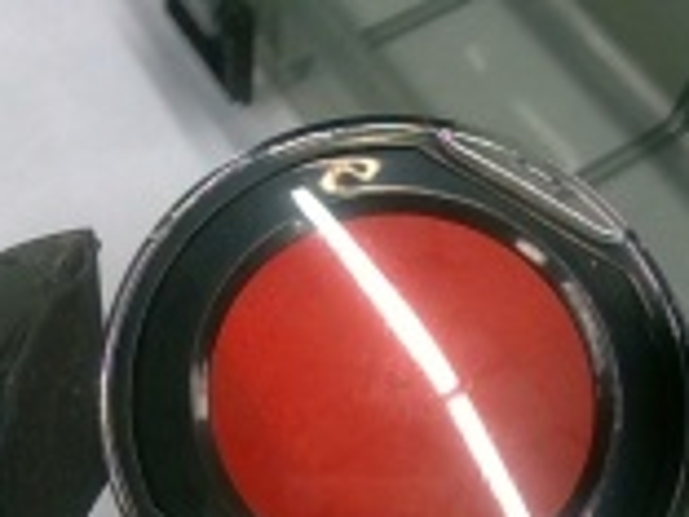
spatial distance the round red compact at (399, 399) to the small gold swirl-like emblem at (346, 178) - 0.023 m
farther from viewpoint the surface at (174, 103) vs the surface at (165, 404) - the surface at (174, 103)
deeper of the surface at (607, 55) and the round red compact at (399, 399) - the surface at (607, 55)
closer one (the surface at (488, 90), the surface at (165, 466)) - the surface at (165, 466)
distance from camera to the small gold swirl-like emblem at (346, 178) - 0.096 m
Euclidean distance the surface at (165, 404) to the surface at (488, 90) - 0.118 m
